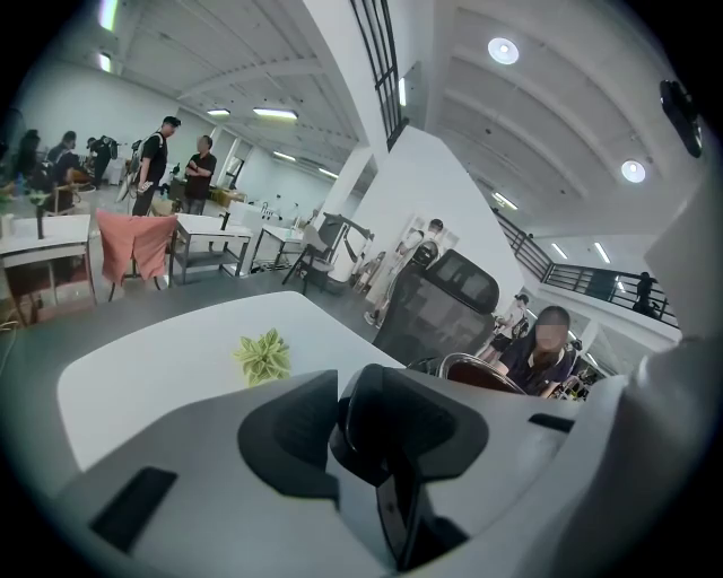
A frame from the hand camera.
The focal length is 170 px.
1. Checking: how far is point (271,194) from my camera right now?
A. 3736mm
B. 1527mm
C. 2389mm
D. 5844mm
D. 5844mm
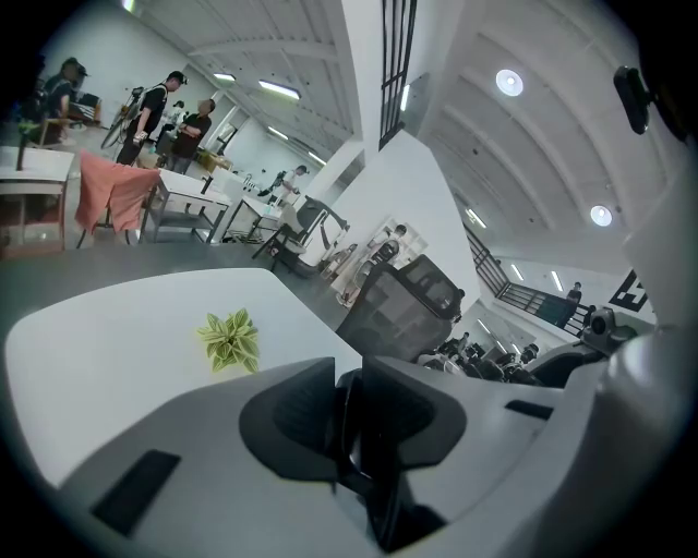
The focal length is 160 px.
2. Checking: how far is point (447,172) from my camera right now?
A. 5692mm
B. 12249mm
A. 5692mm
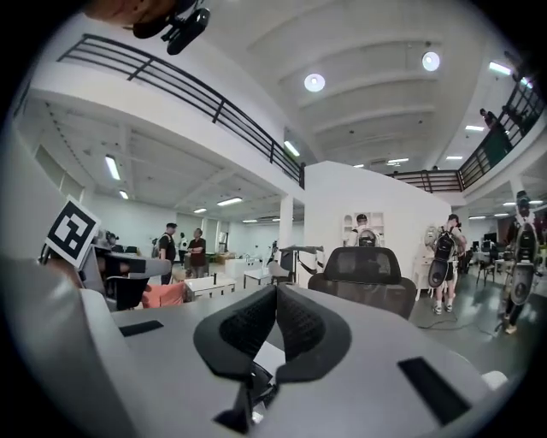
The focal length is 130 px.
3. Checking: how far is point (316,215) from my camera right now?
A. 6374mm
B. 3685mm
B. 3685mm
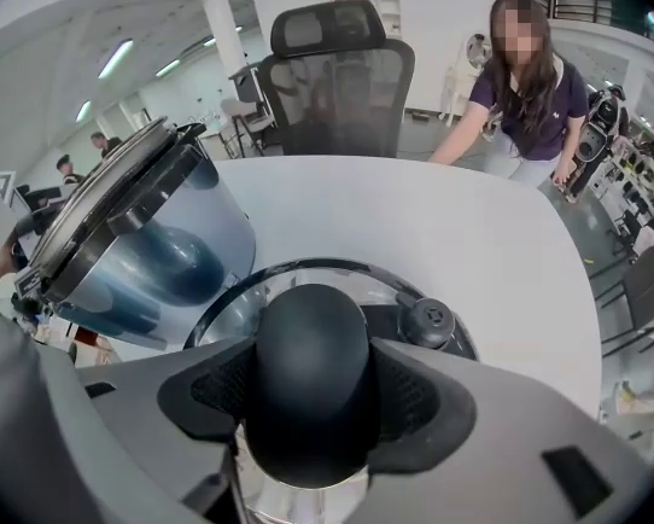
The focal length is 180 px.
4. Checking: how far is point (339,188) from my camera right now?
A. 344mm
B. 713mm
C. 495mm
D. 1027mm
A. 344mm
